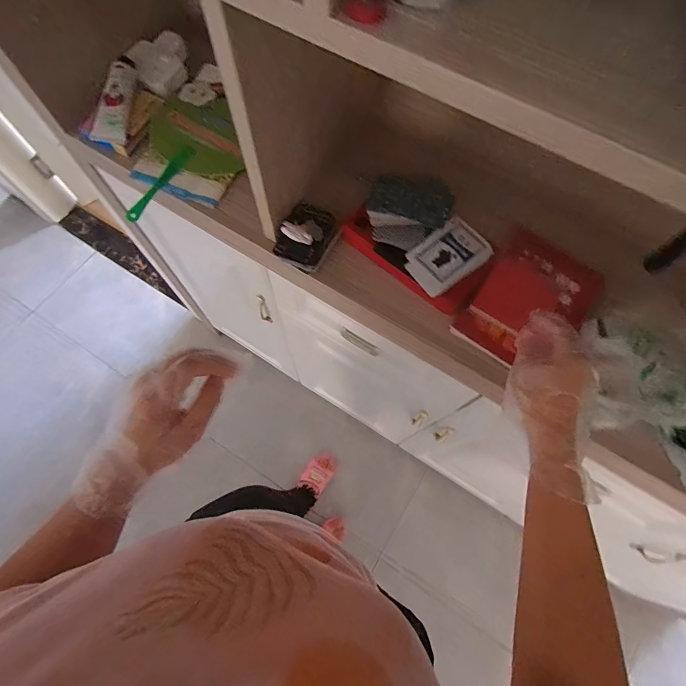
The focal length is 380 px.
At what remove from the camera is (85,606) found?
0.203 meters

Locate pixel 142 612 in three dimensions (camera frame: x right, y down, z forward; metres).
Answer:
(-0.108, 0.145, 0.202)

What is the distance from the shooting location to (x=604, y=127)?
310mm

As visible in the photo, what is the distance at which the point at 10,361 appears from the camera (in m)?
1.412

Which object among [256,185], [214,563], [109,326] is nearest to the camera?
[214,563]

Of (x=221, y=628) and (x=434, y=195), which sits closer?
(x=221, y=628)

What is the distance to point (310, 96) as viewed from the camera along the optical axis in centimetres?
42.8

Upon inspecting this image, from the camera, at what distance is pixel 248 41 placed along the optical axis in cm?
32.3

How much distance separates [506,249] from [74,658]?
0.606m

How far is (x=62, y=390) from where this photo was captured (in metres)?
1.486

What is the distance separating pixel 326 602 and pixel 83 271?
1.725 m

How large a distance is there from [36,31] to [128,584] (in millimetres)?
851

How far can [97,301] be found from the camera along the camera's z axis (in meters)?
1.542

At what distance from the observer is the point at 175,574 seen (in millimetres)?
222

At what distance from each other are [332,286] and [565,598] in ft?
1.399

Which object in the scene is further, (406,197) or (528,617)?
(406,197)

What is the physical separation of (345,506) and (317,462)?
0.215 metres

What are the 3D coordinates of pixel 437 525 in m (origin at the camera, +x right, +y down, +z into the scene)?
(0.302, 0.580, 1.196)

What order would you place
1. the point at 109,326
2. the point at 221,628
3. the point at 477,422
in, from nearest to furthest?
the point at 221,628
the point at 477,422
the point at 109,326

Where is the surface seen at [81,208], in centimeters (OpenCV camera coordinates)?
(-117.8, -60.5, 169.3)

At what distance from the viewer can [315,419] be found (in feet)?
4.772

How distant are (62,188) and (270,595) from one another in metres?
2.132

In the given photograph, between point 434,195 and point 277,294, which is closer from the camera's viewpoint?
point 434,195
